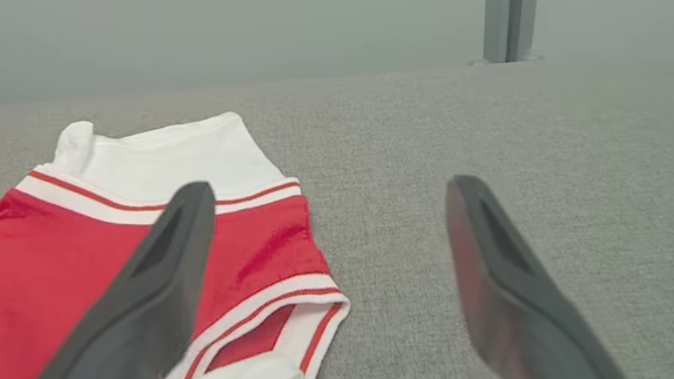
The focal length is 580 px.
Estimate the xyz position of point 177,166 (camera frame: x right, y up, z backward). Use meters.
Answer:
(-0.095, 0.014, -0.340)

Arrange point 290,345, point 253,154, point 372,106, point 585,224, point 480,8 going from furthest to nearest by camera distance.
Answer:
point 480,8 > point 372,106 > point 253,154 > point 585,224 > point 290,345

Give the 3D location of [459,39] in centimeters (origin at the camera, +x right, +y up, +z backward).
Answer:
(16.0, 19.7, -74.8)

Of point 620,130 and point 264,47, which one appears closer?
point 620,130

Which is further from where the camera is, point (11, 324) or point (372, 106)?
point (372, 106)

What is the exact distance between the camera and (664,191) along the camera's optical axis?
0.307 m

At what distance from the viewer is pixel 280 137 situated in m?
0.372

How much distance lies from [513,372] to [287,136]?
0.304 m

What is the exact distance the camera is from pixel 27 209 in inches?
11.96

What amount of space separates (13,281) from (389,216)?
0.181m

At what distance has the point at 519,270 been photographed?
3.35 inches

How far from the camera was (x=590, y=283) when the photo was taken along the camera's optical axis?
25.7cm

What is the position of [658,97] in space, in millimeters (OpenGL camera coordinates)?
(216, 62, -389)

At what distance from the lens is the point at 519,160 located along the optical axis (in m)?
0.334

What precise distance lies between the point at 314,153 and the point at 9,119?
25.7cm

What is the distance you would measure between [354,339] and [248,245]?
0.220 feet

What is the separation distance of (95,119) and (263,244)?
225 mm

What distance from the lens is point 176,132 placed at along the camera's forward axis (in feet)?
1.249

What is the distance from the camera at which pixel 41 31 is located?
71.3cm

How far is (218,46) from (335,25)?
0.504ft

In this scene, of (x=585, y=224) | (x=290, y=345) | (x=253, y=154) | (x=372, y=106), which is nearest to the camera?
(x=290, y=345)

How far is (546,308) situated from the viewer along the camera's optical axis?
7.8 cm
